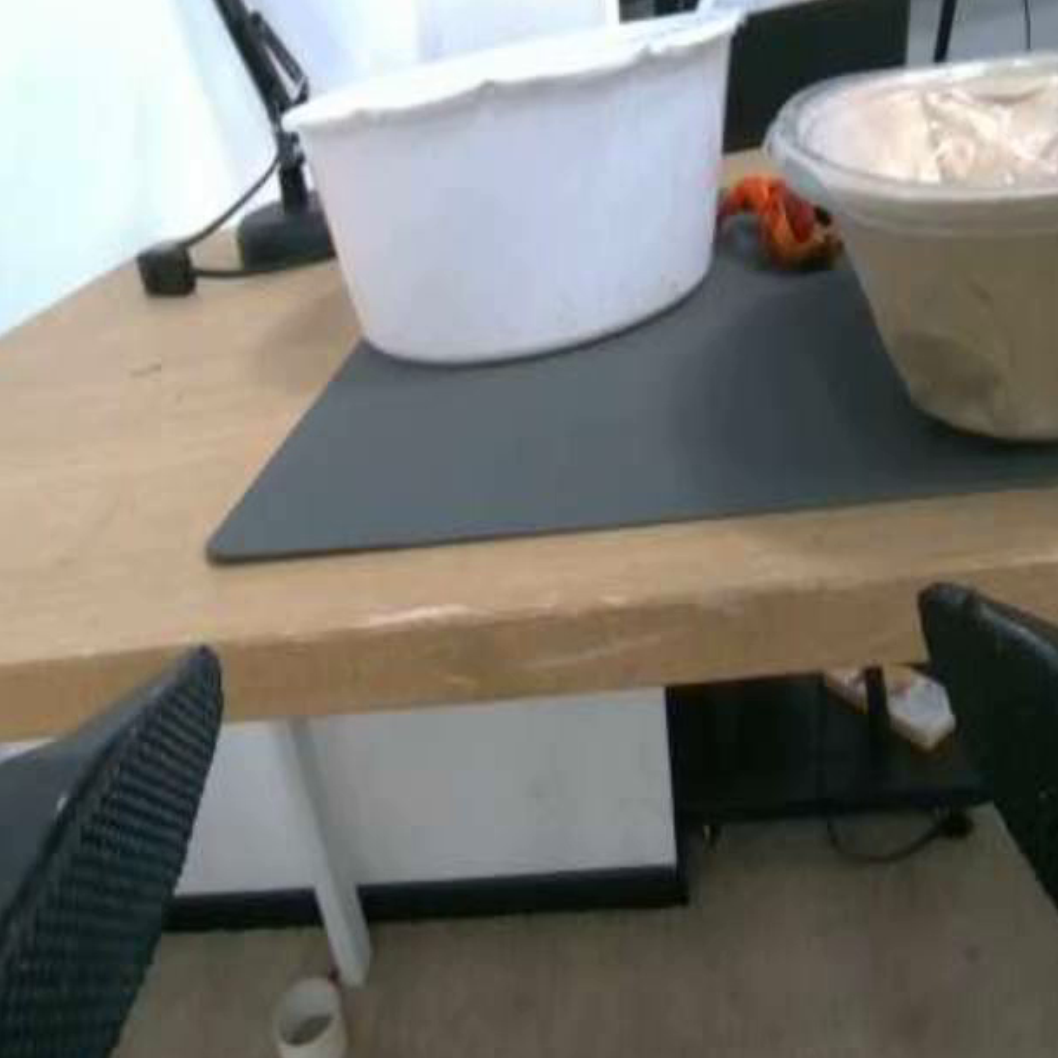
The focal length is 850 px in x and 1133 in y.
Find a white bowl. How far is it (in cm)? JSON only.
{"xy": [514, 191], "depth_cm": 33.7}
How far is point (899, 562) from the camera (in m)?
0.21
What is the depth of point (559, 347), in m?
0.37
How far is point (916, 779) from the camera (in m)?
1.13
